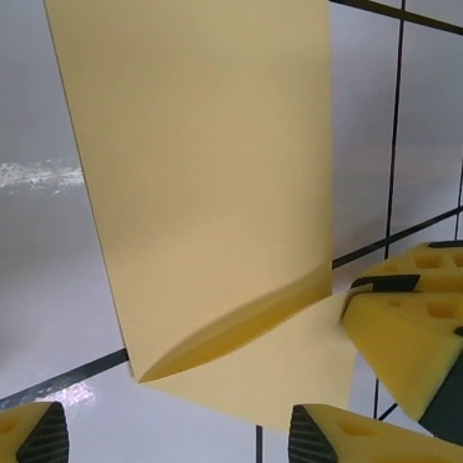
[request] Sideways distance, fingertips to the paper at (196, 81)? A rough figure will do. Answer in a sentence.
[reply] Laterally, the paper at (196, 81) lies away from the gripper tips by 5 millimetres right.
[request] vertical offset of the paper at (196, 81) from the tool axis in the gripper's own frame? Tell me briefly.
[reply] Shift 53 millimetres up.
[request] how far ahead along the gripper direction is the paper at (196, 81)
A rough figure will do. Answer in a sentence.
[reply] The axial distance from the jaws to the paper at (196, 81) is 70 millimetres.
